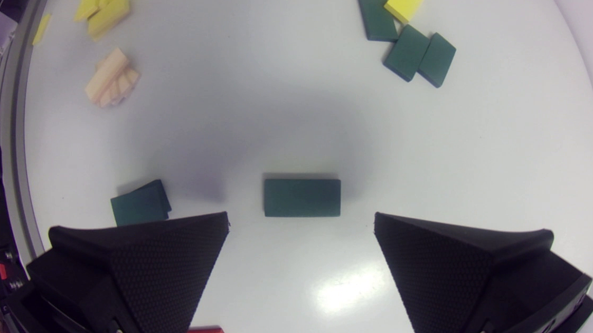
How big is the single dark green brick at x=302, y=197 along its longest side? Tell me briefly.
Somewhere around 4.2 cm.
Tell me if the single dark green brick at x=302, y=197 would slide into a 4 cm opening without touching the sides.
yes
